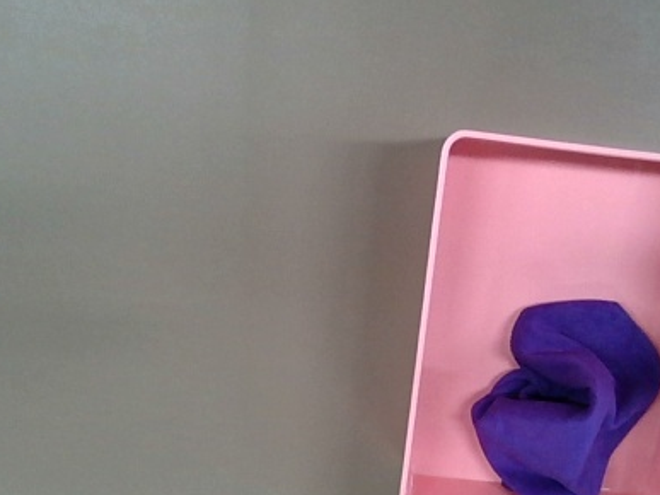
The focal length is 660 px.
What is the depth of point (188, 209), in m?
0.53
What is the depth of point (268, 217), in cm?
53.7
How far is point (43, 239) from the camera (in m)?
0.54
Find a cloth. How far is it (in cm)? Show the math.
Location: (568, 395)
Endpoints: (506, 372), (628, 433)
Size in pixels = √((628 - 506)² + (433 - 372)²) = 136 px
Actual size ≈ 12.3 cm
Depth = focal length · actual size / size in pixels = 660 · 12.3 / 136 = 59.7 cm
